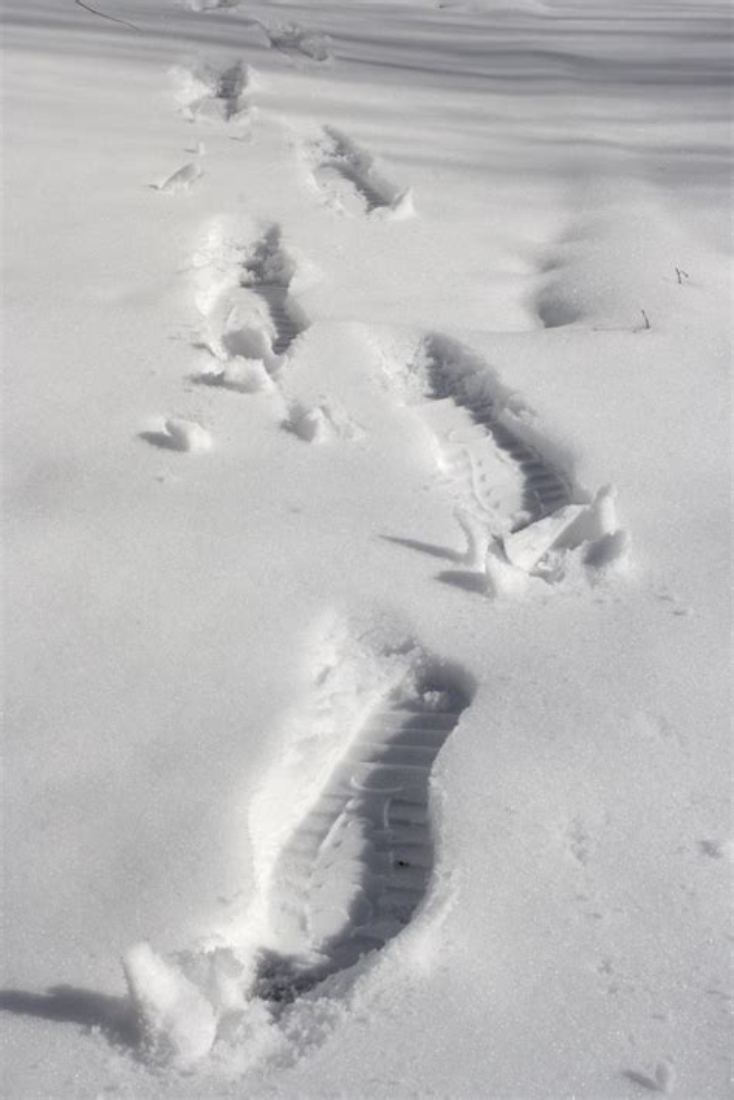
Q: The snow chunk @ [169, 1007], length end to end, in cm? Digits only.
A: 7.8
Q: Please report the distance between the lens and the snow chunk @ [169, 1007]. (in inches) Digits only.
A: 40.9
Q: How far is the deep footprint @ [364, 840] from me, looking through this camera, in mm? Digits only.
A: 1211
